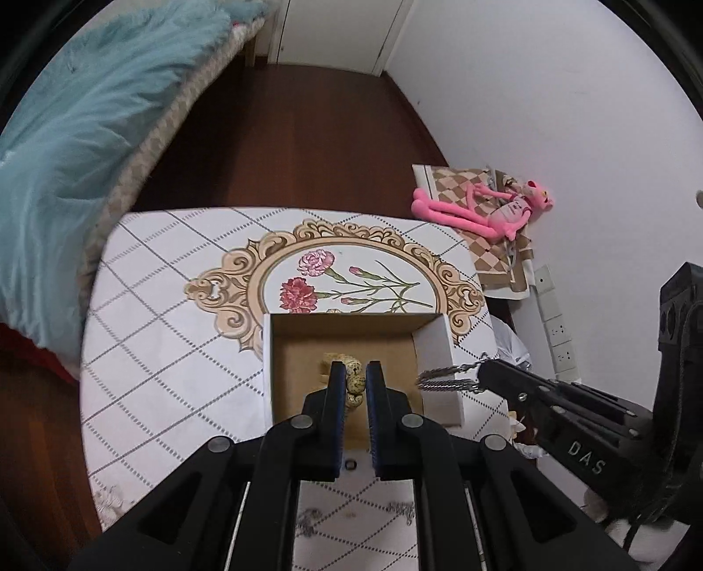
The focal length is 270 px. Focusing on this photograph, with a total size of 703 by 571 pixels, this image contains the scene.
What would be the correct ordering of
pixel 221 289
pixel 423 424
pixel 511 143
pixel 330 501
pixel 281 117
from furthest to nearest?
1. pixel 281 117
2. pixel 511 143
3. pixel 221 289
4. pixel 330 501
5. pixel 423 424

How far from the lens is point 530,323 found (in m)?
0.793

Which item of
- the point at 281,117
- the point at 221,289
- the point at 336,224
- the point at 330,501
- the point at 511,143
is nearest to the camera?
the point at 330,501

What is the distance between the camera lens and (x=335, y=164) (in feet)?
3.491

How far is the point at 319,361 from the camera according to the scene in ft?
0.928

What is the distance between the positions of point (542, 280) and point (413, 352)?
70.8 cm

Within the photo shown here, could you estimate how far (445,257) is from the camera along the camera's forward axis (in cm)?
39.8

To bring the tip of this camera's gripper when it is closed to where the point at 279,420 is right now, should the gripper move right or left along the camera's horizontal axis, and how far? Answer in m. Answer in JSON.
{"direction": "left", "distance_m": 0.075}

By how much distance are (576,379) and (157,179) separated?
65.74 inches

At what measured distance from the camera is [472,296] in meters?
0.382

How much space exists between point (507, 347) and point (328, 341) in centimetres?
66.7

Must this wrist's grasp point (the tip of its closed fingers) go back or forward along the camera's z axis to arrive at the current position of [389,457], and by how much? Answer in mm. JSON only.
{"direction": "back", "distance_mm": 65}

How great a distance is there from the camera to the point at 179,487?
0.141 ft

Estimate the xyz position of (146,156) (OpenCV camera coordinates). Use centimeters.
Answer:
(-39.7, -27.1, 34.4)

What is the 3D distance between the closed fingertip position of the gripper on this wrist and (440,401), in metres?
0.174

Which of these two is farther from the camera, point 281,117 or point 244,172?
point 281,117

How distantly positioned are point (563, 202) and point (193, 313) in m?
0.960

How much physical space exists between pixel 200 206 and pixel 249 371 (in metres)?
0.817

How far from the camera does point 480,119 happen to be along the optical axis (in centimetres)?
89.1

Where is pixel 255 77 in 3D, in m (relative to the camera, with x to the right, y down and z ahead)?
(-0.672, -1.503, 1.272)

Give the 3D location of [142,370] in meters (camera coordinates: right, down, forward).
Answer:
(-0.233, 0.079, 0.221)

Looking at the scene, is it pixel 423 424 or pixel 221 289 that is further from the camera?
pixel 221 289

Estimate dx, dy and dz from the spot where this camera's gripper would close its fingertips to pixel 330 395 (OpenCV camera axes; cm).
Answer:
(-0.8, 0.0, -3.8)

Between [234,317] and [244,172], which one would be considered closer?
[234,317]

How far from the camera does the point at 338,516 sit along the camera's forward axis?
22.0 cm

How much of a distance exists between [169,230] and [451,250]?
16.51 inches

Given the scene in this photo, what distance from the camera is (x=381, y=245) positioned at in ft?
1.214
